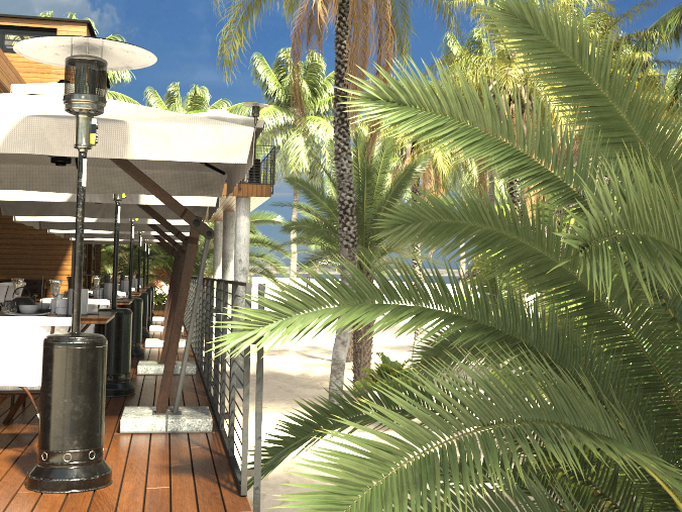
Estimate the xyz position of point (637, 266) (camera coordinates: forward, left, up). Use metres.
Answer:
(2.37, -0.78, -0.03)

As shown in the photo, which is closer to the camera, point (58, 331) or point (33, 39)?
point (33, 39)

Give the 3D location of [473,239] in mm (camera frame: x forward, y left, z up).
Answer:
(5158, -766, 95)

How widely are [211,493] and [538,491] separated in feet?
5.00

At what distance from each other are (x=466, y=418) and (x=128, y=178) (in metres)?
4.95

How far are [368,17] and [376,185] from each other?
4.50m

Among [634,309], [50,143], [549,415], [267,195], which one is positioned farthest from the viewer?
[267,195]

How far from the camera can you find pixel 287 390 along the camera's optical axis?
73.6 ft

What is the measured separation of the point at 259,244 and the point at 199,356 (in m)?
26.7

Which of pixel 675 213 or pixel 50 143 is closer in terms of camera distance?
pixel 675 213

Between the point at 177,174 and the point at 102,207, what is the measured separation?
347 cm

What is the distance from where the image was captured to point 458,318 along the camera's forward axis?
4.12 meters

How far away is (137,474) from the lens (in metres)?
4.69

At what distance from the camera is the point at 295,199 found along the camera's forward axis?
5148 cm

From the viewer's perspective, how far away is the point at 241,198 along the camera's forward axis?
22.9 m

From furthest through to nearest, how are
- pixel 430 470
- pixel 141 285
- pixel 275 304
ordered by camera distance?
pixel 141 285 > pixel 275 304 > pixel 430 470

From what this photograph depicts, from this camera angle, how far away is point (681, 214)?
116 inches

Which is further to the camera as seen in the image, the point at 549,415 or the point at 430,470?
the point at 549,415

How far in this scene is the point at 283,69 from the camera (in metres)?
51.9

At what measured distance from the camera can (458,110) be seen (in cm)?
369

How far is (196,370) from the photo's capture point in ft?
31.8

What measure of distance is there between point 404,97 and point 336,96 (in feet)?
53.3

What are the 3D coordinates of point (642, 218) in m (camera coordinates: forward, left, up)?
(2.62, -0.89, 0.11)
